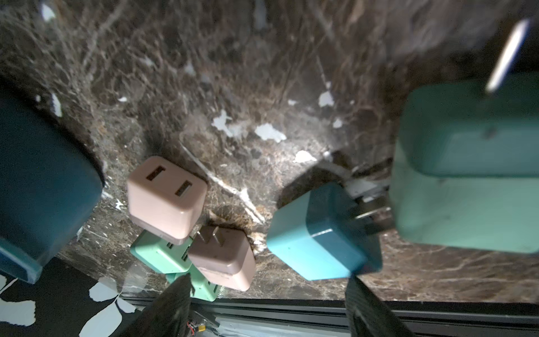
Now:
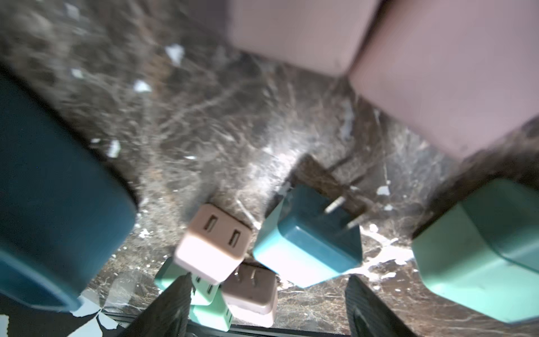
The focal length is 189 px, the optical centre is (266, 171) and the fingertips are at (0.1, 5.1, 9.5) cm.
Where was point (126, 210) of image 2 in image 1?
[89, 178]
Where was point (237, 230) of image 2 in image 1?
[189, 181]
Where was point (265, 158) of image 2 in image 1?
[191, 81]
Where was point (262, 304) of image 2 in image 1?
[226, 262]
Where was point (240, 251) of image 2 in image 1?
[190, 202]
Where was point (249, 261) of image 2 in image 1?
[218, 223]
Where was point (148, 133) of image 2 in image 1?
[76, 76]
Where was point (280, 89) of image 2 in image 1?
out of view
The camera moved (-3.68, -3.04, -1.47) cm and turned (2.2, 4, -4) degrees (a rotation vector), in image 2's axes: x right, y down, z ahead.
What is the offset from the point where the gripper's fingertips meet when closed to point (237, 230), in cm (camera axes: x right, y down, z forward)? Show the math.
Match in image 1: (189, 181)
Lens distortion: small
Corrected for the turn = (189, 181) rotated by (-2.2, -4, 4) degrees = (172, 183)
Parallax in x = 172 - 237 = -65 px
Pixels from centre = 172 - 266 = -94 px
Depth = (focal length × move right - pixels from centre × move ahead) / parallax = (189 × (-3.68) - (-94) × (-1.47)) / (-65) = (-695.52 - 138.18) / (-65) = -833.7 / (-65) = 12.8 cm
Right of the camera ≈ -2.0 cm
Down from the camera ≈ 3.7 cm
From the fingertips = (right, down, depth) - fingertips = (-2.0, 3.7, 12.8) - (0.1, 5.1, 9.5) = (-2.1, -1.4, 3.3) cm
Is that point where the fingertips would close? no
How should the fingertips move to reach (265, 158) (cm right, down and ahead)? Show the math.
Match in image 1: (191, 81)
Lens distortion: small
Corrected for the turn = (191, 81) rotated by (-2.2, -4, 4) degrees = (183, 82)
Parallax in x = 183 - 265 = -82 px
Pixels from centre = 183 - 266 = -83 px
Depth = (focal length × move right - pixels from centre × move ahead) / parallax = (189 × (-3.68) - (-83) × (-1.47)) / (-82) = (-695.52 - 122.01) / (-82) = -817.53 / (-82) = 10.0 cm
Right of the camera = (x - centre x) × depth / focal length = (265 - 266) × 10.0 / 189 = -0.1 cm
Down from the camera = (y - centre y) × depth / focal length = (158 - 171) × 10.0 / 189 = -0.7 cm
From the fingertips = (right, down, depth) - fingertips = (-0.1, -0.7, 10.0) - (0.1, 5.1, 9.5) = (-0.2, -5.8, 0.5) cm
Is that point where the fingertips would close? no
